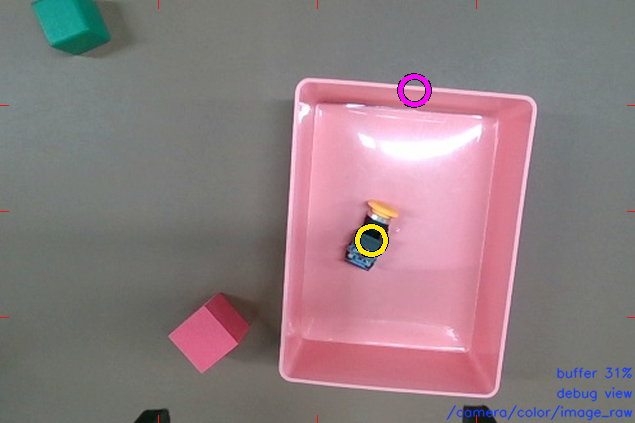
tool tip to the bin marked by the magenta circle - 0.383 m
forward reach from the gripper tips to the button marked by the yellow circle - 0.422 m
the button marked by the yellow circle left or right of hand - Right
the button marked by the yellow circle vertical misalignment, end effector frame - 0.005 m up
